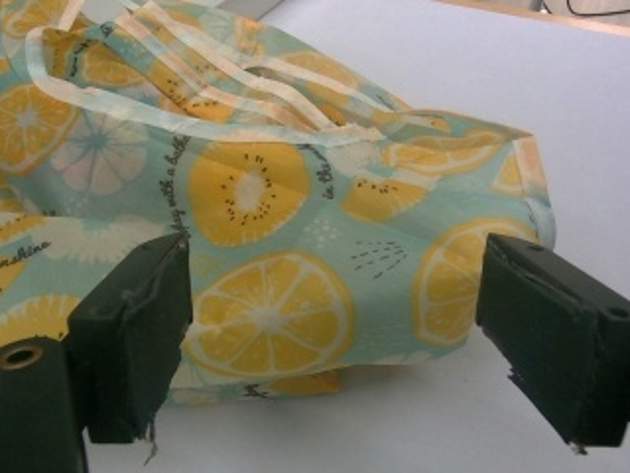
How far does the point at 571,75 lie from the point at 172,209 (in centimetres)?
31.1

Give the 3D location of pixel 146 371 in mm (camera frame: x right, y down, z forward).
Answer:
(-28, 23, 71)

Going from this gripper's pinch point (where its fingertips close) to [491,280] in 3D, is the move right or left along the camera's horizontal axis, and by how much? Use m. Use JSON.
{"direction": "right", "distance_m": 0.033}

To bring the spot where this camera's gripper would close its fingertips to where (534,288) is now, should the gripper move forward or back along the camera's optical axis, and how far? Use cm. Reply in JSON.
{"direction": "back", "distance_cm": 3.3}

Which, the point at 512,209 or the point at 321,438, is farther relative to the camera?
the point at 321,438

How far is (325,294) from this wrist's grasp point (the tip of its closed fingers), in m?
0.02

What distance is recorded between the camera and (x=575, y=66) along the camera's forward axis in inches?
12.89

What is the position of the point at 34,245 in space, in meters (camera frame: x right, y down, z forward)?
(-0.093, 0.003, 0.138)

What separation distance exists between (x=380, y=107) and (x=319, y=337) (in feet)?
0.38

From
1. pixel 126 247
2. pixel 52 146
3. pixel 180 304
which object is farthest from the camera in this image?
pixel 52 146

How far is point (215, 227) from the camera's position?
0.15 meters

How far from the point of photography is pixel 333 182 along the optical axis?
0.14 m

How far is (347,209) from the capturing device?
141mm

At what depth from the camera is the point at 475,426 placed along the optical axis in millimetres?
175

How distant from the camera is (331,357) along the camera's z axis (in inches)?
5.36

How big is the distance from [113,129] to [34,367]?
125 millimetres

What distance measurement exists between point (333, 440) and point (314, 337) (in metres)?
0.07

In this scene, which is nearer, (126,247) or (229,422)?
(126,247)

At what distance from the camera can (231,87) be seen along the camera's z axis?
0.676 feet

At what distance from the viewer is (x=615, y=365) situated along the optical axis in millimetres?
69

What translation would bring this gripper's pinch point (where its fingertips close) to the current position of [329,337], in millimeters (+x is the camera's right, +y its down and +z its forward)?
(0, 25, 20)

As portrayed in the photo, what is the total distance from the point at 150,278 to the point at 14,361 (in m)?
0.02

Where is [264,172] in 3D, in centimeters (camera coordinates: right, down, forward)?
(-1.8, -2.2, 14.8)

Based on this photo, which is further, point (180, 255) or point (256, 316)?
point (256, 316)

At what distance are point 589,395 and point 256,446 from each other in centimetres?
13.7

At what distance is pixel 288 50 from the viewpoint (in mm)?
226

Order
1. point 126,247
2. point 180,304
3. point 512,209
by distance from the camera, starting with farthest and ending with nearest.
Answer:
point 126,247, point 512,209, point 180,304
